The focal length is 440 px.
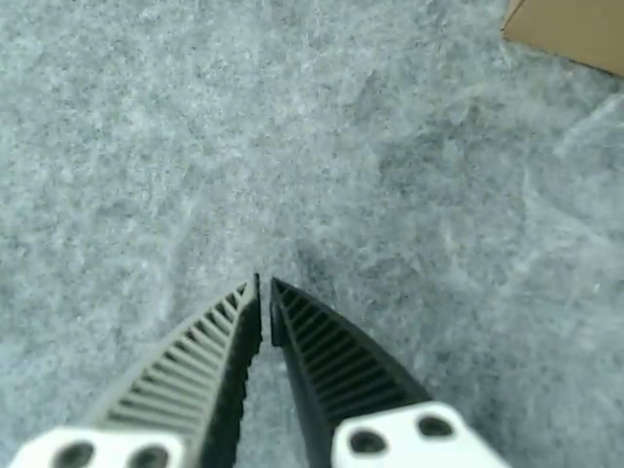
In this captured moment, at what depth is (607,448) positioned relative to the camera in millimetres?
140

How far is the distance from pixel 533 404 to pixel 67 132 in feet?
0.62

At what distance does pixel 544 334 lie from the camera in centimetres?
14.8

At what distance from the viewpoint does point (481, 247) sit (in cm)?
15.5

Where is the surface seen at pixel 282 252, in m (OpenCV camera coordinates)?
(-0.010, 0.006, 0.155)

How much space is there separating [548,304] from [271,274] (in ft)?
0.31

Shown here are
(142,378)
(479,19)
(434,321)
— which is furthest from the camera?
(479,19)

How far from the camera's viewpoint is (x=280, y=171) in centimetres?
16.2

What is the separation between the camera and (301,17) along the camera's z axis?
0.579ft

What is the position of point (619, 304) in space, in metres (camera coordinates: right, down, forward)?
(0.106, 0.024, 0.151)

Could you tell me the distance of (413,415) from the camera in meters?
0.08

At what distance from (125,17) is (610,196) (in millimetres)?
197

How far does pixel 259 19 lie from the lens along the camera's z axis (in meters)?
0.18

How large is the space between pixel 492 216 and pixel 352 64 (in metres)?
0.08

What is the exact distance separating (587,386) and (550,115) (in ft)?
0.32

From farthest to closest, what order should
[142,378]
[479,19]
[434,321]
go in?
[479,19] → [434,321] → [142,378]

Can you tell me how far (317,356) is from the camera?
97mm

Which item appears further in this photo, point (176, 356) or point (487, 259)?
point (487, 259)

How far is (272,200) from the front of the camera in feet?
0.52

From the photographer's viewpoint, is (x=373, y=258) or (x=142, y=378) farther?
(x=373, y=258)

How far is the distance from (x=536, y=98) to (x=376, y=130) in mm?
63

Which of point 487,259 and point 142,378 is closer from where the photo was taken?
point 142,378

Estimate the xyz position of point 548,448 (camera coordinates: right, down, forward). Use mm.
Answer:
(76, 68, 140)
